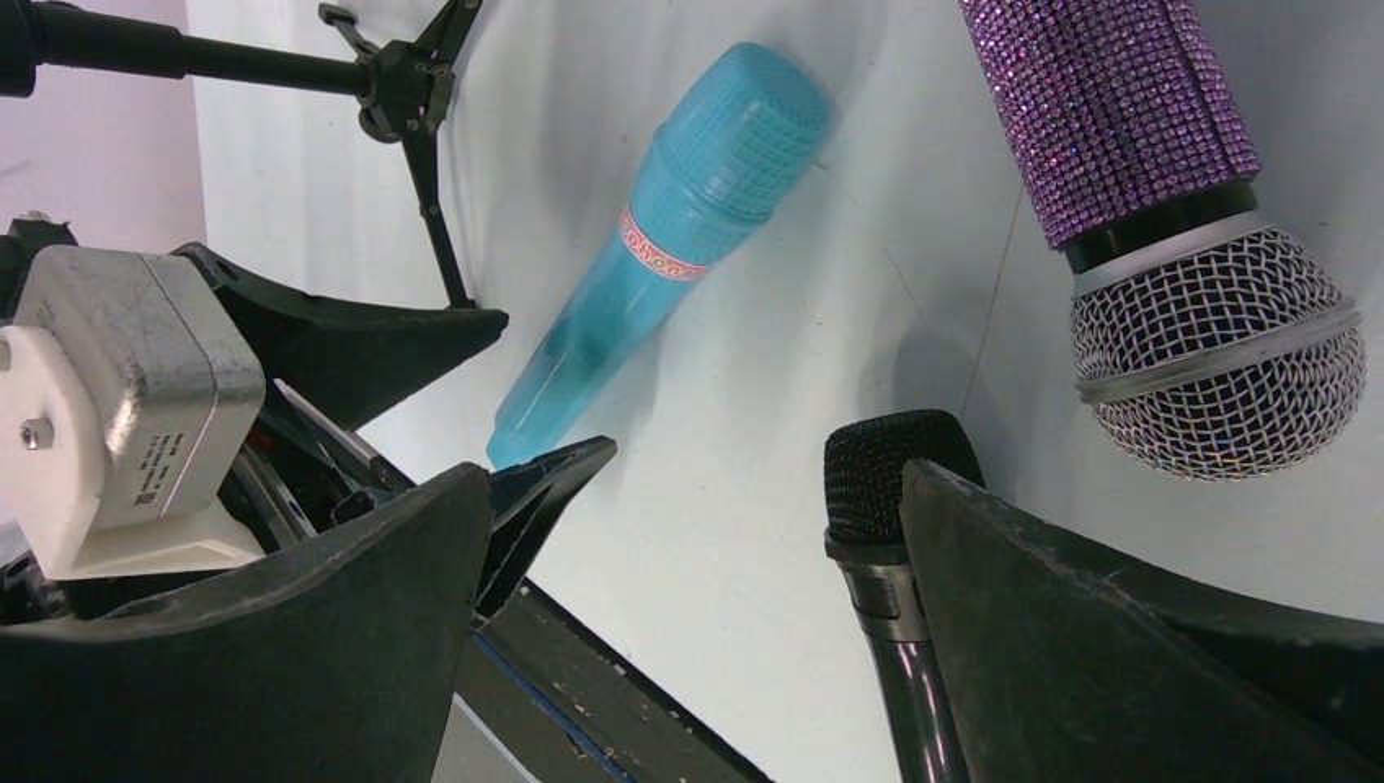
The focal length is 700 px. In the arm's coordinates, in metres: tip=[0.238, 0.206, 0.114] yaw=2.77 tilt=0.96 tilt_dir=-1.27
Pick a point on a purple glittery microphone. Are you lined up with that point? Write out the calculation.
Purple glittery microphone: at (1218, 349)
Where the gripper would land, going straight down: (857, 420)
Gap right in the image: about 0.083 m
Gap up in the image: about 0.029 m
Image right, in the arm's axes = (cos(yaw), sin(yaw)) = (cos(2.77), sin(2.77)) = (-0.932, 0.363)
Image up, in the arm's axes = (-sin(yaw), cos(yaw)) = (-0.363, -0.932)
Move = gap right * image right + gap up * image up = 0.083 * (-0.932, 0.363) + 0.029 * (-0.363, -0.932) = (-0.088, 0.003) m
New position = tip + move = (0.238, 0.206) + (-0.088, 0.003) = (0.150, 0.209) m
Distance to move = sqrt((-0.088)^2 + 0.003^2) = 0.088 m
Lined up (within 0.02 m)? 0.088 >= 0.02, so no
